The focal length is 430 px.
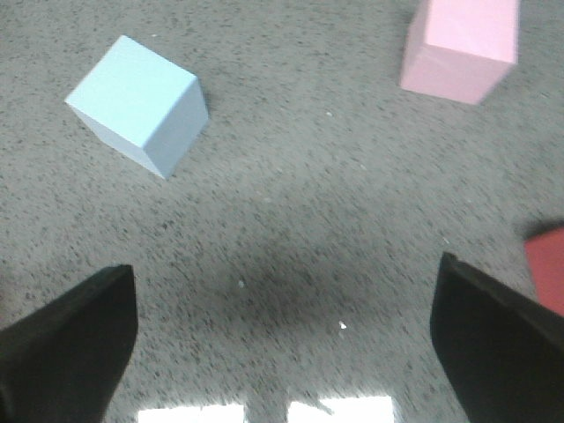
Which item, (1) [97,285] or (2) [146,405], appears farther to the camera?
(2) [146,405]

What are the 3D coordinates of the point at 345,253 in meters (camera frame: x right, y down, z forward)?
(0.046, 0.044, 0.313)

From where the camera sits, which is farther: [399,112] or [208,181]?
[399,112]

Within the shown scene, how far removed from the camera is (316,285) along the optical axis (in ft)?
1.000

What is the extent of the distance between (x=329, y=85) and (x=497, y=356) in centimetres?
30.0

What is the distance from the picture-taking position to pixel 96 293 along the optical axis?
0.083m

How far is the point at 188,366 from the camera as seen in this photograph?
286mm

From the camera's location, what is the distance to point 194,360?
0.288 meters

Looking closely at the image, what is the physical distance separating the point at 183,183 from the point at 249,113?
7.7 cm

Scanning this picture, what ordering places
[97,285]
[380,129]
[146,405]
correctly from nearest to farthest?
1. [97,285]
2. [146,405]
3. [380,129]

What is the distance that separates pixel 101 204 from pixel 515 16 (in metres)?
0.325

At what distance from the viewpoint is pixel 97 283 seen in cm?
8.7

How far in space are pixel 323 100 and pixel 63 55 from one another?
21.5 cm

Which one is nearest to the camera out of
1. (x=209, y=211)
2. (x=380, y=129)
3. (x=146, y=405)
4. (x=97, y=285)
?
(x=97, y=285)

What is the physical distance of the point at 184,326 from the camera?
0.294 metres

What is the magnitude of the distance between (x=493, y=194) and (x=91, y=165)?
30.5cm

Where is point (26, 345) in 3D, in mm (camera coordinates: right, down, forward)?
(-38, 23, 65)

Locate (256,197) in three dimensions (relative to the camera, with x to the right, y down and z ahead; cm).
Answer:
(-2.0, 0.4, 32.3)

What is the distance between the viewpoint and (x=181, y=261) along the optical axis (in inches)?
12.09

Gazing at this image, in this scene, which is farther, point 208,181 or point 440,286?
point 208,181

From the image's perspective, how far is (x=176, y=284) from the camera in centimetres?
30.2

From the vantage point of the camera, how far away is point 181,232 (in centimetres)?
31.3

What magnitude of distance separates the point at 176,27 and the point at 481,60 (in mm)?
241
